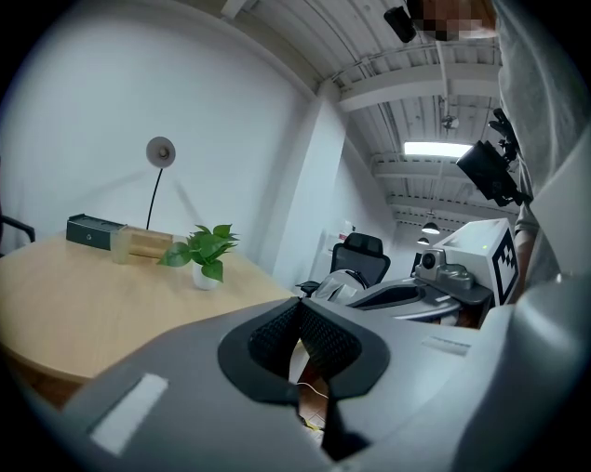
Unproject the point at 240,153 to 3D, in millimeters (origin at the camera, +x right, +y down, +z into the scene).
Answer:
(-439, -657, 985)

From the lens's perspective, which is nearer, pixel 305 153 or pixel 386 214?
pixel 305 153

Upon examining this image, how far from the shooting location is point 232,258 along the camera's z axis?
74.3cm

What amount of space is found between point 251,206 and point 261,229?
0.23 metres

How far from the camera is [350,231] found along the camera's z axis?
1.69 meters

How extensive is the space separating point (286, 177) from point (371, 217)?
9.025 feet

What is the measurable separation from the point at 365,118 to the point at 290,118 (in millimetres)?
1365

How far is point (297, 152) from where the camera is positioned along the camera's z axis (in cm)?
123.0

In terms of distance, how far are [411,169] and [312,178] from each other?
8.212 feet

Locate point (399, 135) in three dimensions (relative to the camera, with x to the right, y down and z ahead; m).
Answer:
(1.734, -1.679, 1.705)

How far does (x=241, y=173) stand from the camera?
103.5cm

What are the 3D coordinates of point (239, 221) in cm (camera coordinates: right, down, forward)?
(-46.3, -11.9, 111.9)

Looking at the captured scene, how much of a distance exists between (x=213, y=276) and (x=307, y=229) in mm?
1077

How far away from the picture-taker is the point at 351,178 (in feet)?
7.26

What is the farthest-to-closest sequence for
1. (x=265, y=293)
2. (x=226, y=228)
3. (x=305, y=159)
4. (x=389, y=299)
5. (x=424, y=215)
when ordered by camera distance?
(x=424, y=215) > (x=305, y=159) > (x=265, y=293) > (x=226, y=228) > (x=389, y=299)

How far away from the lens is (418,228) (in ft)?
14.09

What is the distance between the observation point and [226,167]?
37.16 inches

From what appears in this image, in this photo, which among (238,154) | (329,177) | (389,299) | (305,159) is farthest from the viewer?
(329,177)

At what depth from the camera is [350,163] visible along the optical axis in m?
2.10

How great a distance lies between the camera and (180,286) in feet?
1.09

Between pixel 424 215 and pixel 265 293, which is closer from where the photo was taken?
pixel 265 293

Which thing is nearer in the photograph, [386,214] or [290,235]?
[290,235]

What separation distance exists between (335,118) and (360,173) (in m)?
1.35
